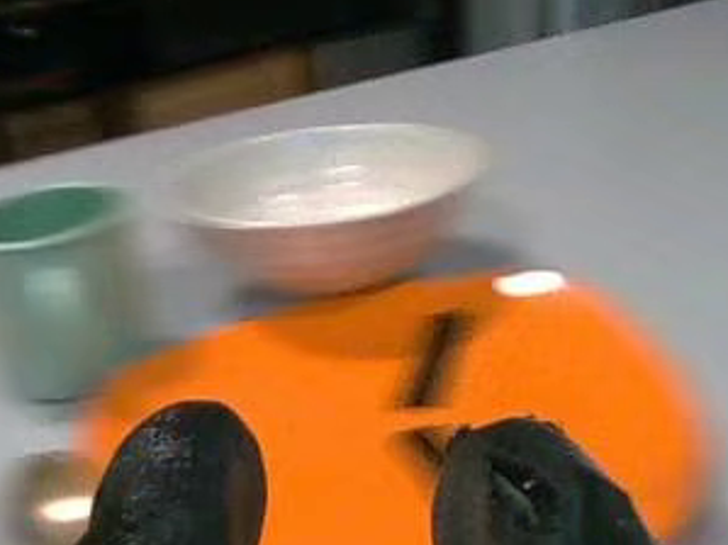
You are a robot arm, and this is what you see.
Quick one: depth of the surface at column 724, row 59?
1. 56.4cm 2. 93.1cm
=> 2
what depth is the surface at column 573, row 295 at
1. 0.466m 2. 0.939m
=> 1
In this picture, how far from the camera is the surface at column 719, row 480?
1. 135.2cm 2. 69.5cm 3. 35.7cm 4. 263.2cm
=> 3
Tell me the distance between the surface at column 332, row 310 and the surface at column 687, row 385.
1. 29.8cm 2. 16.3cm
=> 2
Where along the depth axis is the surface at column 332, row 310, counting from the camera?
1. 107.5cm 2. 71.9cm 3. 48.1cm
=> 3
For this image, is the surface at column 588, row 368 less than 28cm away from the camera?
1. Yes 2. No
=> 2
